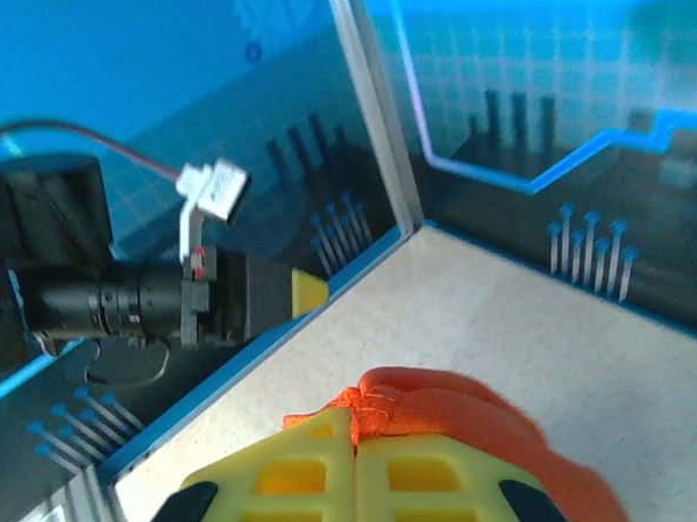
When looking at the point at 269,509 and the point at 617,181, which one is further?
the point at 617,181

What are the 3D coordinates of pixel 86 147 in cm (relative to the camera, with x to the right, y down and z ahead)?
(-32.8, -14.3, 56.7)

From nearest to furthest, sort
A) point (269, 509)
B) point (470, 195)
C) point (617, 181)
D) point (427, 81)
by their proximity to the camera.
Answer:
point (269, 509)
point (617, 181)
point (427, 81)
point (470, 195)

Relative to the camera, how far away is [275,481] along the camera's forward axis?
7.1 centimetres

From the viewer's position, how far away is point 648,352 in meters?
0.59

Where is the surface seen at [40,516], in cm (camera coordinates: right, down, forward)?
(-47.3, 39.3, 69.2)

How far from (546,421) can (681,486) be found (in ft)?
0.47

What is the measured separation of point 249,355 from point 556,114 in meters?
0.61

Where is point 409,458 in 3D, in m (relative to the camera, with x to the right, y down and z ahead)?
(0.009, 0.031, 0.070)

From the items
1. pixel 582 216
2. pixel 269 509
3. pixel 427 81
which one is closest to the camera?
pixel 269 509

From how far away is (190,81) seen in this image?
621mm

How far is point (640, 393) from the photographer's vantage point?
55.4 centimetres

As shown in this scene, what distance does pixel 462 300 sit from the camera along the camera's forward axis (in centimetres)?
75.3

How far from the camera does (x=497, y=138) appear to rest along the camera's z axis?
0.67 meters

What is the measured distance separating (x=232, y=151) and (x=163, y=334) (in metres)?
0.44

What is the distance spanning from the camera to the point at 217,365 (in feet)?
2.69

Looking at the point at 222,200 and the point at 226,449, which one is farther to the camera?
the point at 226,449

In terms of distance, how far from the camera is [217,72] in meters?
0.64

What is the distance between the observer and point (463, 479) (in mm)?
64

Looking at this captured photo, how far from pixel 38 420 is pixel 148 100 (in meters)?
0.49

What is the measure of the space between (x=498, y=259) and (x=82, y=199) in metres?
0.67

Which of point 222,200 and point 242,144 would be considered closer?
point 222,200

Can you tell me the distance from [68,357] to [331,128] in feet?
1.78
